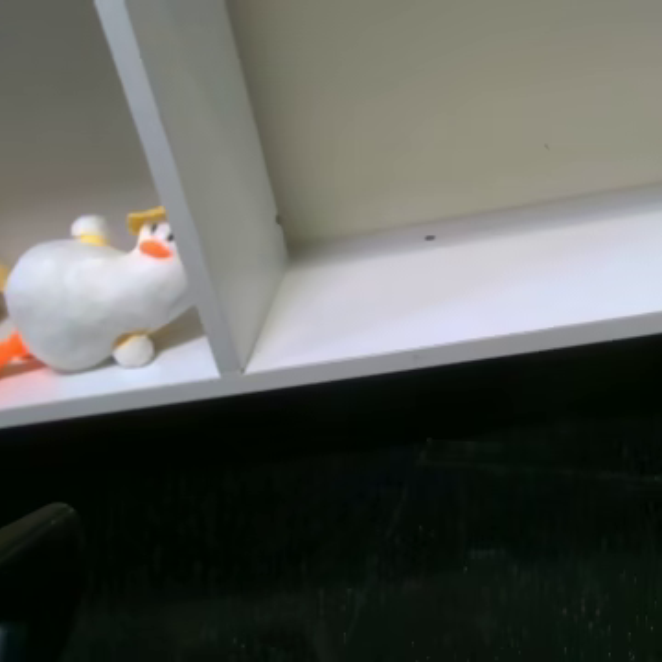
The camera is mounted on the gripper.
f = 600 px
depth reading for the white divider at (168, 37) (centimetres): 28.1
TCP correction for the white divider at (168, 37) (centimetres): 10.0 to the left, 6.7 up
